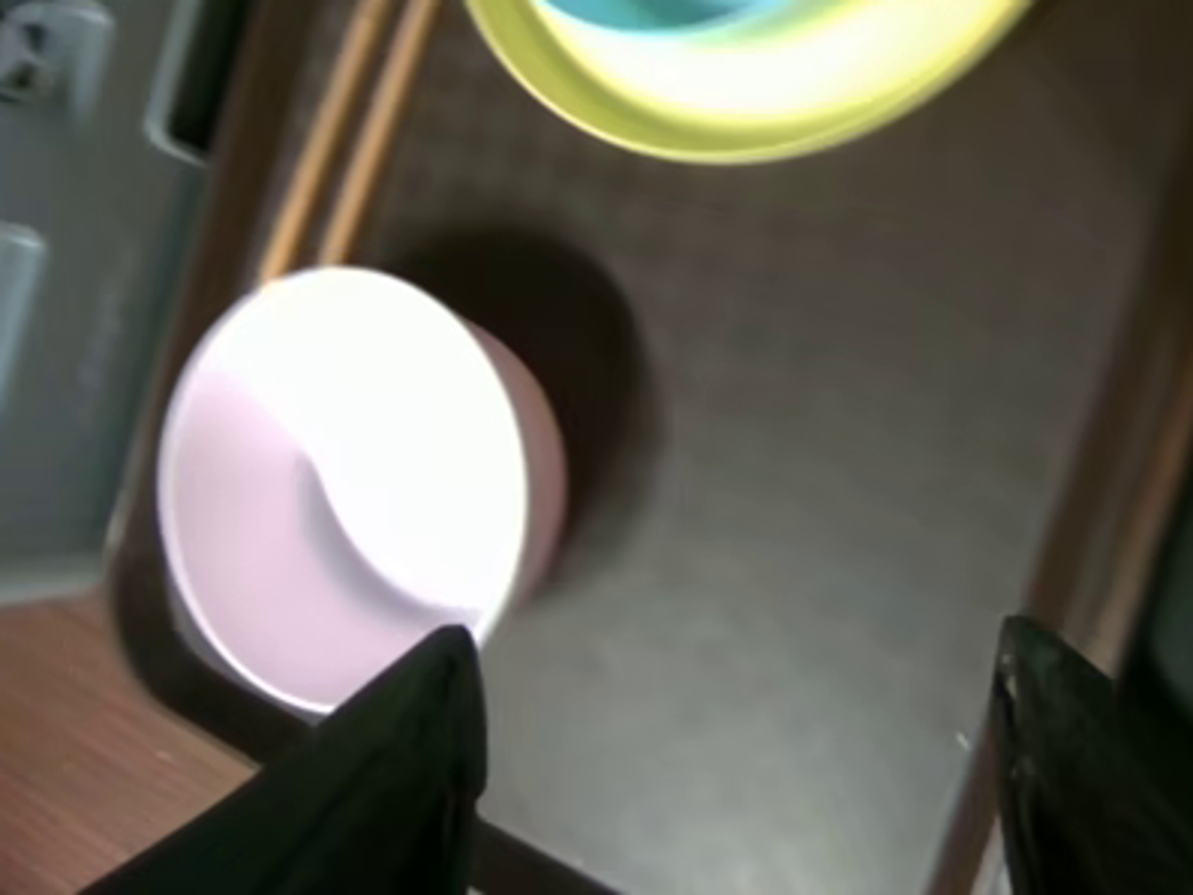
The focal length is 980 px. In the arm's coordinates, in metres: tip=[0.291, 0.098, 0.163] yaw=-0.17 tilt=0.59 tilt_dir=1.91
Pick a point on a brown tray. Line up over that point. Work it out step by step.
Brown tray: pixel (869, 343)
Going straight down, the gripper lands at: (922, 530)
Offset right in the picture: about -0.014 m
Offset up in the picture: about 0.050 m
Picture right, in the arm's axes = (cos(yaw), sin(yaw)) = (cos(-0.17), sin(-0.17)) = (0.986, -0.169)
Picture up, in the arm's axes = (-sin(yaw), cos(yaw)) = (0.169, 0.986)
Move = offset right * picture right + offset up * picture up = -0.014 * (0.986, -0.169) + 0.050 * (0.169, 0.986) = (-0.005, 0.052) m
Target = tip + move = (0.291, 0.098) + (-0.005, 0.052) = (0.286, 0.150) m
Length of the move = sqrt((-0.005)^2 + 0.052^2) = 0.052 m
Lined up before moving (within 0.02 m)? 0.052 >= 0.02, so no
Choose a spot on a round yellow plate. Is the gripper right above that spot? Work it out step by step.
Round yellow plate: pixel (770, 88)
Going straight down, the gripper lands at: (922, 530)
Offset right in the picture: about -0.040 m
Offset up in the picture: about 0.122 m
Picture right, in the arm's axes = (cos(yaw), sin(yaw)) = (cos(-0.17), sin(-0.17)) = (0.986, -0.169)
Picture up, in the arm's axes = (-sin(yaw), cos(yaw)) = (0.169, 0.986)
Move = offset right * picture right + offset up * picture up = -0.040 * (0.986, -0.169) + 0.122 * (0.169, 0.986) = (-0.019, 0.127) m
Target = tip + move = (0.291, 0.098) + (-0.019, 0.127) = (0.272, 0.225) m
Length of the move = sqrt((-0.019)^2 + 0.127^2) = 0.128 m
Lined up (within 0.02 m)? 0.128 >= 0.02, so no
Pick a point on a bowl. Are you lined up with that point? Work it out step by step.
Bowl: pixel (362, 461)
Going straight down, the gripper lands at: (922, 530)
Offset right in the picture: about -0.177 m
Offset up in the picture: about 0.015 m
Picture right, in the arm's axes = (cos(yaw), sin(yaw)) = (cos(-0.17), sin(-0.17)) = (0.986, -0.169)
Picture up, in the arm's axes = (-sin(yaw), cos(yaw)) = (0.169, 0.986)
Move = offset right * picture right + offset up * picture up = -0.177 * (0.986, -0.169) + 0.015 * (0.169, 0.986) = (-0.172, 0.045) m
Target = tip + move = (0.291, 0.098) + (-0.172, 0.045) = (0.119, 0.143) m
Length of the move = sqrt((-0.172)^2 + 0.045^2) = 0.178 m
Lined up (within 0.02 m)? 0.178 >= 0.02, so no
